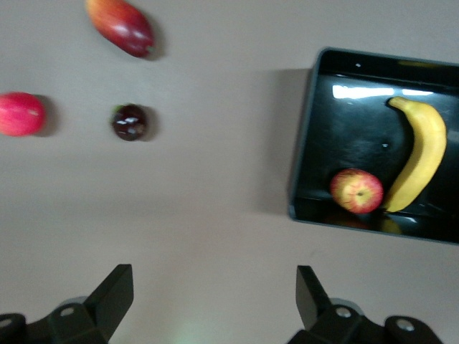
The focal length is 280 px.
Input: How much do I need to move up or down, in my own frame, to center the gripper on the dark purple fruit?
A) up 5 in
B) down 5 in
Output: A)
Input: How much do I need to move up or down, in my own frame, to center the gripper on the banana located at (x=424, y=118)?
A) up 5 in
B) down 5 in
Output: A)
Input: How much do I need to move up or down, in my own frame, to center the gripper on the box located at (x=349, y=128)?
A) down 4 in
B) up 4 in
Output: B)
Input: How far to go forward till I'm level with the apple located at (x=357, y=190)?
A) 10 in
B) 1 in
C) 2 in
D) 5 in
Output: A)
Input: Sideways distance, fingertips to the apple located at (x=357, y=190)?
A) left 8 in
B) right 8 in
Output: B)
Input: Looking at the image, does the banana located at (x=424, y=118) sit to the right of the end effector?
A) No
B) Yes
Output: B)
